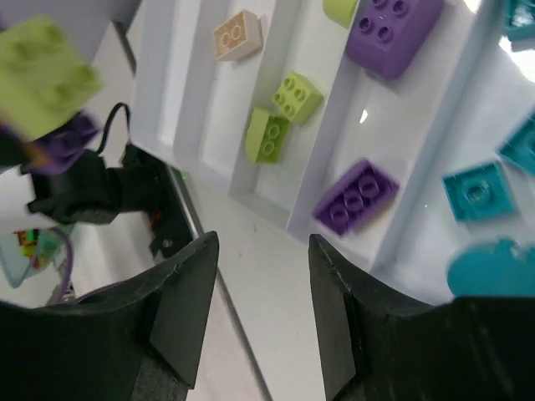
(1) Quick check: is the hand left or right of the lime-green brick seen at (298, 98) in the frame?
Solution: left
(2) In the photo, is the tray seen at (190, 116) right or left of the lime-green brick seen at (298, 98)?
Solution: left
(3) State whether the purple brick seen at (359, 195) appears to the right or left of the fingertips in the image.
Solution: right
